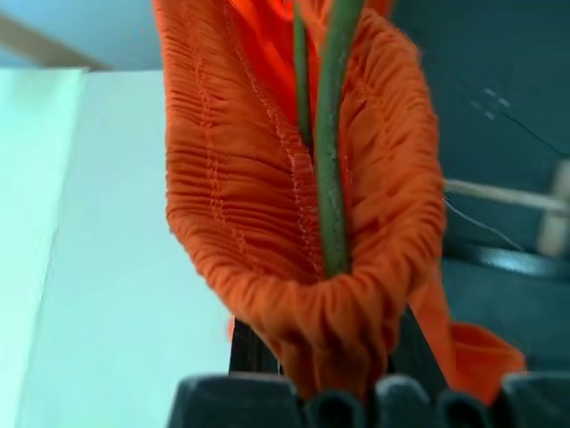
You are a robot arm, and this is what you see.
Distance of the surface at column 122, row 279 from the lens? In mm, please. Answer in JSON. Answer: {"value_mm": 403}
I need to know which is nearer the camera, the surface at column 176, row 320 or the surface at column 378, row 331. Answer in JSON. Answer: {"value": "surface at column 378, row 331"}
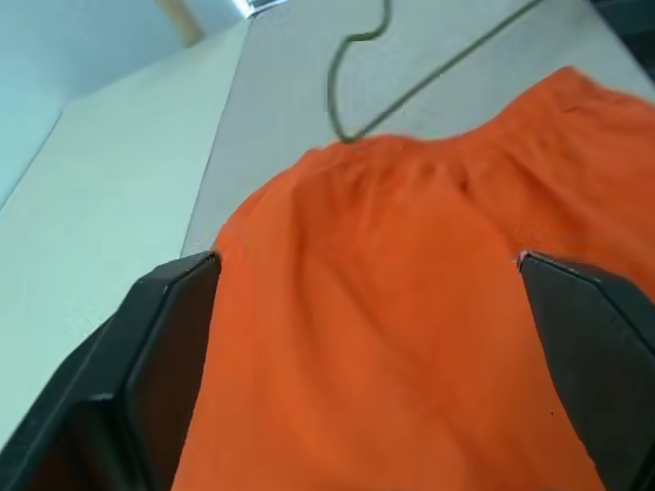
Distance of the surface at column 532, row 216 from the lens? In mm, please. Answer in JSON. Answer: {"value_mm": 254}
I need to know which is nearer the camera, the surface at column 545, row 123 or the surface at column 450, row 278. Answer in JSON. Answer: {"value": "surface at column 450, row 278"}
